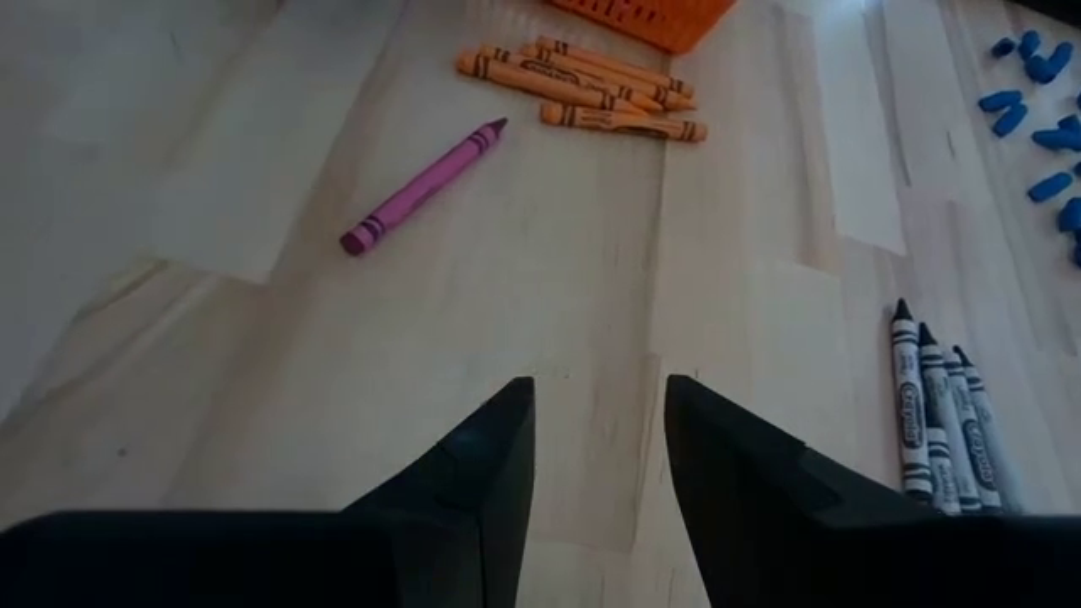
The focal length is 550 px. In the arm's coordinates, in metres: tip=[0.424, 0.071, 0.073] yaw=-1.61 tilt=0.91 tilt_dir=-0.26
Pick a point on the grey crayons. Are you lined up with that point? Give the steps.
Grey crayons: pixel (938, 406)
Spot straight below the gripper: (512, 481)
Gap right in the image ≈ 0.180 m
Gap up in the image ≈ 0.039 m
Image right, in the arm's axes = (cos(yaw), sin(yaw)) = (cos(-1.61), sin(-1.61)) = (-0.039, -0.999)
Image up, in the arm's axes = (-sin(yaw), cos(yaw)) = (0.999, -0.039)
Move = gap right × image right + gap up × image up = 0.180 × (-0.039, -0.999) + 0.039 × (0.999, -0.039) = (0.032, -0.181) m
New position = tip + move = (0.424, 0.071) + (0.032, -0.181) = (0.456, -0.110) m
Distance to move = √(0.032² + (-0.181)²) = 0.184 m
Lined up (within 0.02 m)? 0.184 ≥ 0.02, so no
